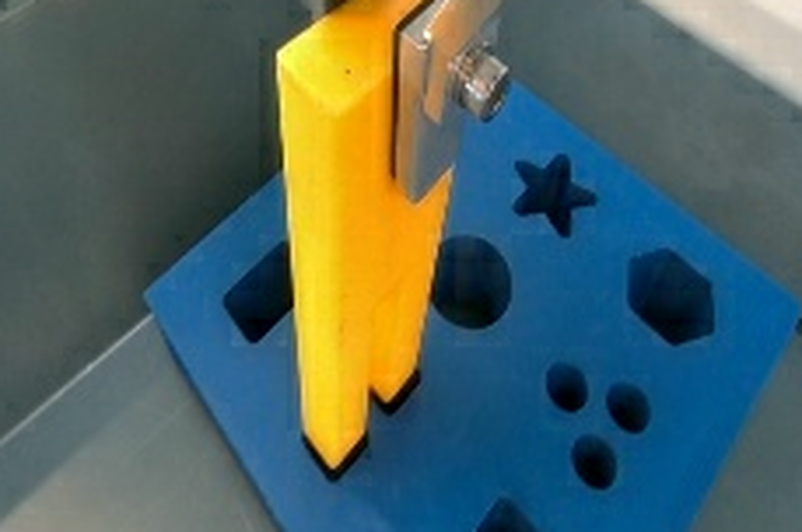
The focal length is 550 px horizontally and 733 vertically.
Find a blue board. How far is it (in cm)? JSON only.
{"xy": [593, 358], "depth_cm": 25.0}
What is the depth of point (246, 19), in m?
0.316
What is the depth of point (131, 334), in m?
0.322
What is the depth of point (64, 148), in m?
0.273
